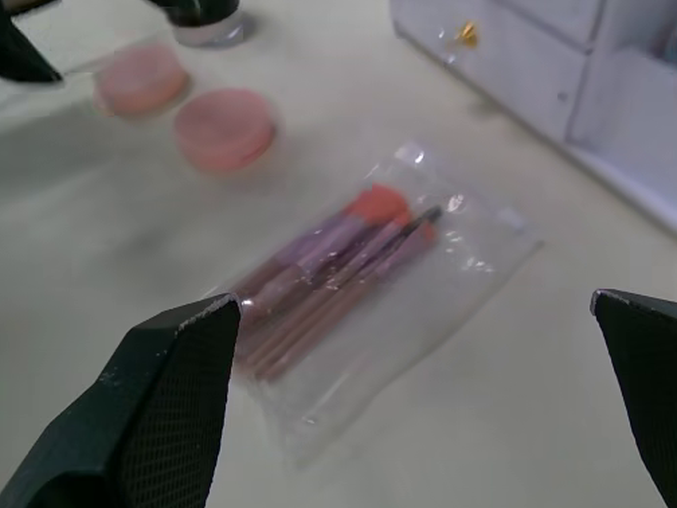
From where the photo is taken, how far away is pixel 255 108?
0.327 metres

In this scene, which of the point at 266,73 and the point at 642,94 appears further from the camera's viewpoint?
the point at 266,73

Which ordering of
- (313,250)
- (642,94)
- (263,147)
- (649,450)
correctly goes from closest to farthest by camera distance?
1. (649,450)
2. (642,94)
3. (313,250)
4. (263,147)

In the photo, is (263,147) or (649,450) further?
(263,147)

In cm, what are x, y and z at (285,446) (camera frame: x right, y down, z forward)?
(-2.0, 7.5, 20.6)

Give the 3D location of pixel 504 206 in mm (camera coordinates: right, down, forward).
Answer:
(83, -24, 260)

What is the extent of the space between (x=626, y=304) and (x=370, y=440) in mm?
137

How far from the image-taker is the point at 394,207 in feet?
0.865

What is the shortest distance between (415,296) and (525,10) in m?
0.141

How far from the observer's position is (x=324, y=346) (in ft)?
0.749

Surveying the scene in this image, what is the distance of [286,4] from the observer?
0.411m

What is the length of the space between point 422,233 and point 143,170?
0.174m

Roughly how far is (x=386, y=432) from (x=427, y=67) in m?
0.234

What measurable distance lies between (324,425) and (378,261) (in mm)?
78

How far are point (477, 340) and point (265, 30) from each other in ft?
0.946

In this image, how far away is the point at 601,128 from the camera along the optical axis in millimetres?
239

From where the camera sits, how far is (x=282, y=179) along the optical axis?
29.5cm

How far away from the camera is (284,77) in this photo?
1.165 feet

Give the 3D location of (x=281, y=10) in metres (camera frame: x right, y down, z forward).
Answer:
(-0.043, -0.186, 0.406)

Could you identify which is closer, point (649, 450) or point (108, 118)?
point (649, 450)

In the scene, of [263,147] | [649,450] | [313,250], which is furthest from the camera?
[263,147]

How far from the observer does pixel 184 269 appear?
0.874 ft

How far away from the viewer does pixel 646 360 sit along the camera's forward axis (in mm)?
81
